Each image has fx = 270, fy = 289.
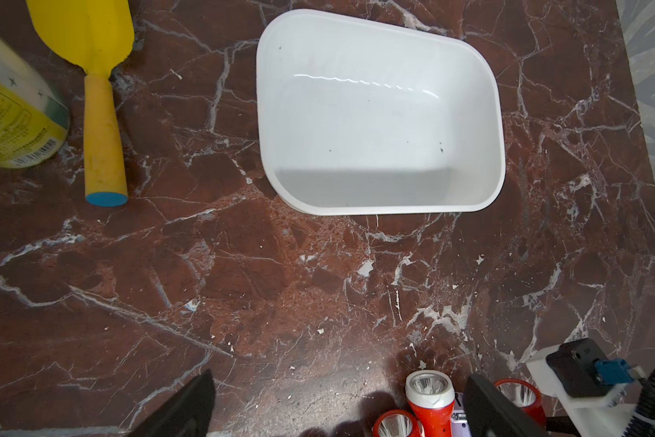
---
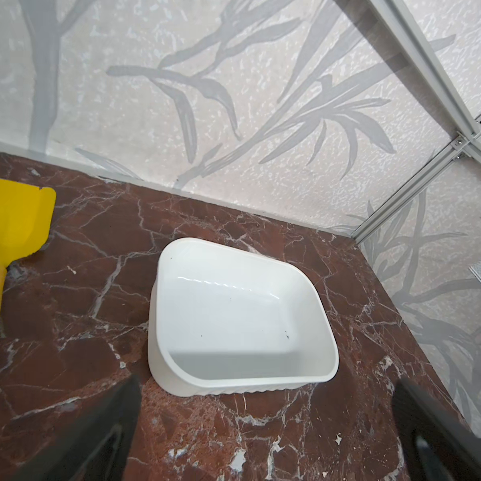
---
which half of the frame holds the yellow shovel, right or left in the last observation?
left
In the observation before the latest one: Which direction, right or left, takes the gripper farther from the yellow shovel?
right
